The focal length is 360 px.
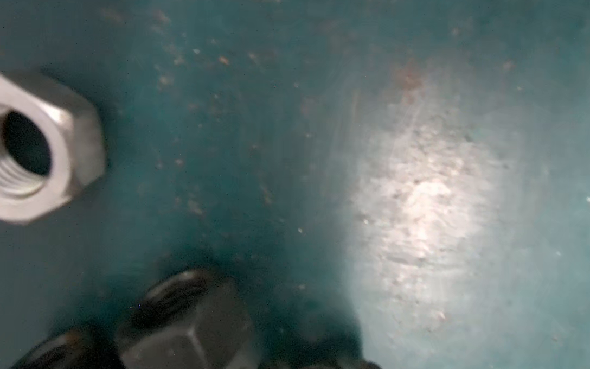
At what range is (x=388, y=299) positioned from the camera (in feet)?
0.30

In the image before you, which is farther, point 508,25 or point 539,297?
point 539,297

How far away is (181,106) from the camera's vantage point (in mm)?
74

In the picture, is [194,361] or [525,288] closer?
[194,361]

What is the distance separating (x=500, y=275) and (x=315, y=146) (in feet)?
0.19

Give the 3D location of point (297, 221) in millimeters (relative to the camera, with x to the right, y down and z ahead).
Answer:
(1, 8, 83)

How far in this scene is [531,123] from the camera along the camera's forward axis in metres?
0.08

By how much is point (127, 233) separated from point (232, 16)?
4.8cm

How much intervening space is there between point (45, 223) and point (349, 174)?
0.213ft

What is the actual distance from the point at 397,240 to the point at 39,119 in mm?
74

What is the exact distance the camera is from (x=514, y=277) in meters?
0.09

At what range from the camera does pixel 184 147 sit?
7.7 centimetres

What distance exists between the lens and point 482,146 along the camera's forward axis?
7.9 cm

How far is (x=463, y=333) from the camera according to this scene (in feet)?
0.31

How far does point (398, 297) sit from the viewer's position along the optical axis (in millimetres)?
90

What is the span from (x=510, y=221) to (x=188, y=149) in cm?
7.6

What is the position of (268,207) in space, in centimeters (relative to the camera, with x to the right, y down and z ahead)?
(-0.6, 0.5, 8.1)

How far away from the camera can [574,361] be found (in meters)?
0.10

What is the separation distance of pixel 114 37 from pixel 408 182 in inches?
2.57

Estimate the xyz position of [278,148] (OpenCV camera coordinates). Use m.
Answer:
(-0.003, -0.007, 0.078)

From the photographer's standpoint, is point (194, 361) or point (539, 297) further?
point (539, 297)
